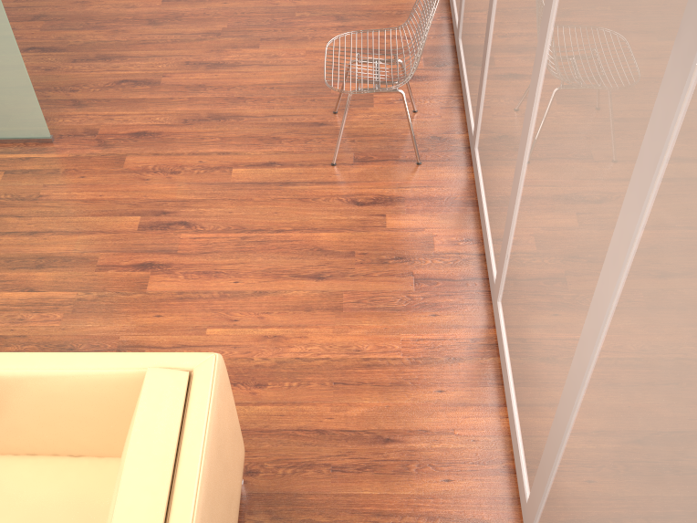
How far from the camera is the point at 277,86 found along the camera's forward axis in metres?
4.73

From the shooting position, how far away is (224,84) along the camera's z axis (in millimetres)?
4754

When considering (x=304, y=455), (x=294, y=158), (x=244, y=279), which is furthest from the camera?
(x=294, y=158)

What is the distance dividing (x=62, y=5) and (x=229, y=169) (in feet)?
7.05

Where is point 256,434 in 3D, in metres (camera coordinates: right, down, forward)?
(-0.36, 0.67, 3.10)

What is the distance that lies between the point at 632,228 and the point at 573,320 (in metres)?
0.54

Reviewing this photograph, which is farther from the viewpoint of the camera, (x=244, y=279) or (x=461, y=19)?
(x=461, y=19)

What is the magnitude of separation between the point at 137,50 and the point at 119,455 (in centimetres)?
316

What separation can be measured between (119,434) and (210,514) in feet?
1.69

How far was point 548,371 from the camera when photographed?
2.47 meters

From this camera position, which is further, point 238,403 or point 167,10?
point 167,10

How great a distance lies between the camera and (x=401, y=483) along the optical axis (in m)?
2.95

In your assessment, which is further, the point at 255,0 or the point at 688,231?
the point at 255,0

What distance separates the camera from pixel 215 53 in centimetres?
498

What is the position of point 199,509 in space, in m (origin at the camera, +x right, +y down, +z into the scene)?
(-0.39, 0.65, 2.06)

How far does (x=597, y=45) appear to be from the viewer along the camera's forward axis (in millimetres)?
1991

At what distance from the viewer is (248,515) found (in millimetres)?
2867

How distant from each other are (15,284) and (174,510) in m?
2.05

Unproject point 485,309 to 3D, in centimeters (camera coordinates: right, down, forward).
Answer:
(60, 21, 353)

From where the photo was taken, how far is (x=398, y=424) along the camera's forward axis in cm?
312

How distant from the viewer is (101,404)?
243cm

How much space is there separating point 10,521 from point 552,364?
5.65 ft

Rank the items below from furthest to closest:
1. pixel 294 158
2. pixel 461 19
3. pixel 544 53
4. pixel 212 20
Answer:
1. pixel 212 20
2. pixel 461 19
3. pixel 294 158
4. pixel 544 53
